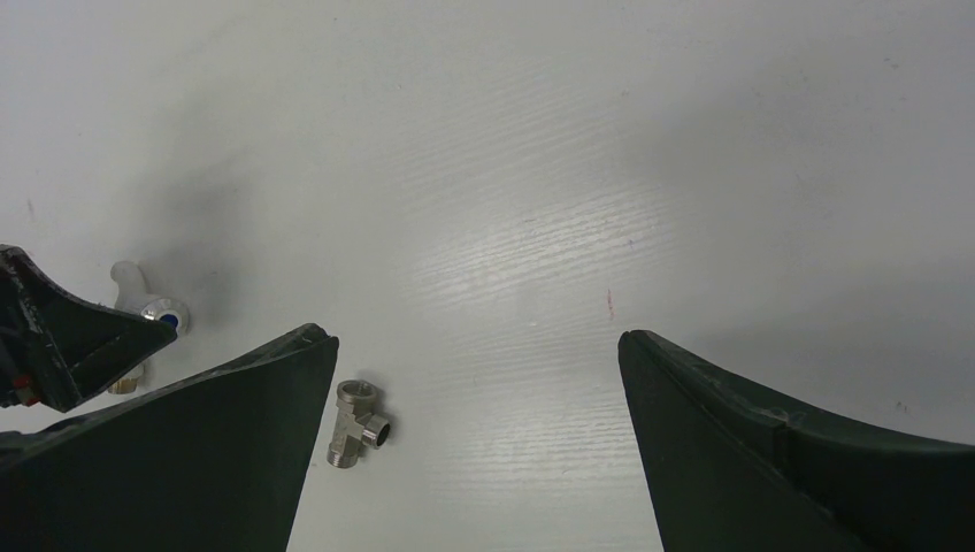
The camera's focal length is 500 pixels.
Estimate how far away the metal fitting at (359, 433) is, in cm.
33.3
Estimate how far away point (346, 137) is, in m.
0.340
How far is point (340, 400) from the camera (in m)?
0.315
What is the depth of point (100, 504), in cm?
5.9
